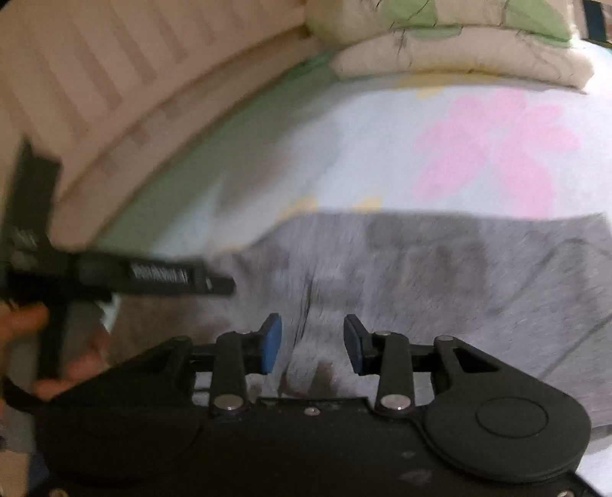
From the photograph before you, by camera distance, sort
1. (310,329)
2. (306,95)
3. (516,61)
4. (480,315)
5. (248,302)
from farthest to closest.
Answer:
(306,95), (516,61), (248,302), (310,329), (480,315)

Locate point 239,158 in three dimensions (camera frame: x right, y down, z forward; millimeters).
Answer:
(-156, -206, 557)

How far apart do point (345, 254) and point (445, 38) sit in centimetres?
49.9

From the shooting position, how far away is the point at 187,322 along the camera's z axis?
0.284 meters

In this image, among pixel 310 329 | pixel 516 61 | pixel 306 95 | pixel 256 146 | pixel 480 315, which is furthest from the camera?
pixel 306 95

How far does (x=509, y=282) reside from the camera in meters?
0.183

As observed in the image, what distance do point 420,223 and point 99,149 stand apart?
2.507 feet

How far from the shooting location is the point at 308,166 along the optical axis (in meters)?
0.416

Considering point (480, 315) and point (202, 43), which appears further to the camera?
point (202, 43)

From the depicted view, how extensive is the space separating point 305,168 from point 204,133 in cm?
49.2

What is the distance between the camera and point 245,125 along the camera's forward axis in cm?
69.9

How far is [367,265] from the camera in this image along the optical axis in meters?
0.245

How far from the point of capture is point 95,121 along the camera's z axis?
1.710 ft

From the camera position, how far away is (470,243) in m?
0.217

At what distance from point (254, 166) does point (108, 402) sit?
49.4cm

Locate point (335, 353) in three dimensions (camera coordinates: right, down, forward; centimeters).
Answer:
(1.7, 7.5, 21.4)

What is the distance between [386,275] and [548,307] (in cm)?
13.9

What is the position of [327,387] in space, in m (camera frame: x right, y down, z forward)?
(0.010, 0.095, 0.192)

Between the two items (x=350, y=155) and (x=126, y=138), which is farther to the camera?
(x=126, y=138)

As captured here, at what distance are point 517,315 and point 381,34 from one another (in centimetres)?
61.6

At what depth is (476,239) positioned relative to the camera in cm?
21.7

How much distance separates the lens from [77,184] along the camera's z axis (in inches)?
20.82

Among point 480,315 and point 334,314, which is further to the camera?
point 334,314
